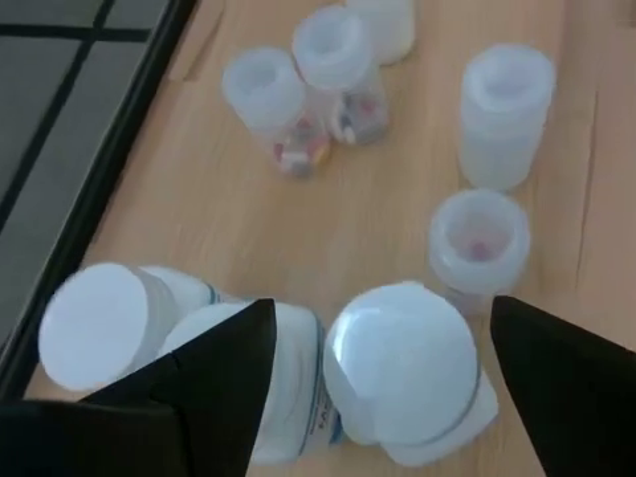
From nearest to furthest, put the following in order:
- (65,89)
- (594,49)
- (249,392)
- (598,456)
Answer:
(598,456)
(249,392)
(594,49)
(65,89)

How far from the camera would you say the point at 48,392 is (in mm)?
403

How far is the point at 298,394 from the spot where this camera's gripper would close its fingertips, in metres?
0.037

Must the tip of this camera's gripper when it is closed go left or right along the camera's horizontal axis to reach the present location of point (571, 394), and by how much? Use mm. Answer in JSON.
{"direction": "right", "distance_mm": 28}

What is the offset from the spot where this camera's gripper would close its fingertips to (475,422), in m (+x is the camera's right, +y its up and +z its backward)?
(0.027, -0.030, -0.007)

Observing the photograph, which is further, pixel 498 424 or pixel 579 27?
pixel 579 27

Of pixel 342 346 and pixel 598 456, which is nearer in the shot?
pixel 598 456

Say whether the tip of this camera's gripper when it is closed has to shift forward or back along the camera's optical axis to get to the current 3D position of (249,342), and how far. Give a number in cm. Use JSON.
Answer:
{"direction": "back", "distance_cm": 2.3}

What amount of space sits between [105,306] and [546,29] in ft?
1.412

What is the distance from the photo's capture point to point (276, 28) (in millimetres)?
483

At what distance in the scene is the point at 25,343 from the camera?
1.350ft

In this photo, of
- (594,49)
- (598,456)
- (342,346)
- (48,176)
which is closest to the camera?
(598,456)

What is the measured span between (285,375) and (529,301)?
25.5 cm

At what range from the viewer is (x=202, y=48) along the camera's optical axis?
1.658 feet

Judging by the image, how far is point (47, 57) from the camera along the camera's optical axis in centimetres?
199.5

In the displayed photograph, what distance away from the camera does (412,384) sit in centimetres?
10.1

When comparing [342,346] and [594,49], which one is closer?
[342,346]

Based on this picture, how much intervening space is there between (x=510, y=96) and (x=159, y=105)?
43.2 centimetres

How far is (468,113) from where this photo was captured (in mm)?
164

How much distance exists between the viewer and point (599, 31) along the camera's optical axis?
36.9cm

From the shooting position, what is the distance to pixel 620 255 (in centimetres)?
30.3

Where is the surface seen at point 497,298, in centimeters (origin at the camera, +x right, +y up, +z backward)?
(4.4, -1.5, -10.3)

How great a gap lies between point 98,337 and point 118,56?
205.4 cm

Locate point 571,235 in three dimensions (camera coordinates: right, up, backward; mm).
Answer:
(195, 3, -318)

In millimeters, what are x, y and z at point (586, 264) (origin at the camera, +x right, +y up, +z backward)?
(201, -19, -308)

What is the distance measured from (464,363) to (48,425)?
84mm

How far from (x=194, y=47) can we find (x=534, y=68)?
453mm
